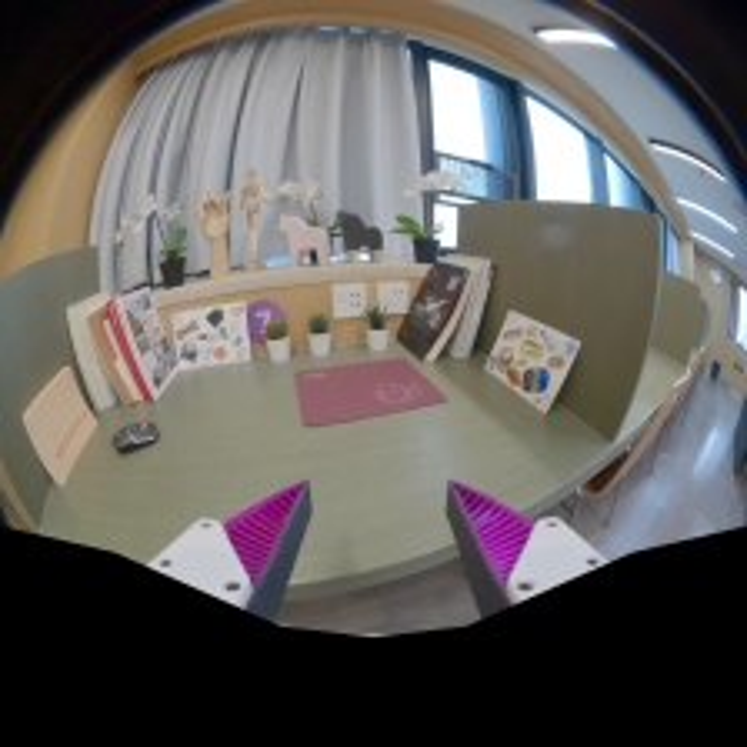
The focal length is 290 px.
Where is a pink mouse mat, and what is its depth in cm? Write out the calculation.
Pixel: (368, 391)
Opposite edges: (298, 400), (427, 382)
Size in the image = √((427 - 298)² + (400 - 382)²) = 130 px
Physical size ≈ 25.8 cm
Depth = focal length × physical size / size in the image = 290 × 25.8 / 130 = 57.6 cm
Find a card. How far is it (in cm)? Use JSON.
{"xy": [535, 358], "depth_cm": 52.3}
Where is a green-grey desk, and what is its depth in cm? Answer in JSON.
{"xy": [335, 468], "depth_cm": 37.8}
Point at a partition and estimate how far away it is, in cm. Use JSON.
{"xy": [551, 268], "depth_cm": 46.5}
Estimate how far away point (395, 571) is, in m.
0.254
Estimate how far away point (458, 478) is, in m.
0.355
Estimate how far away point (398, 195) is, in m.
1.007
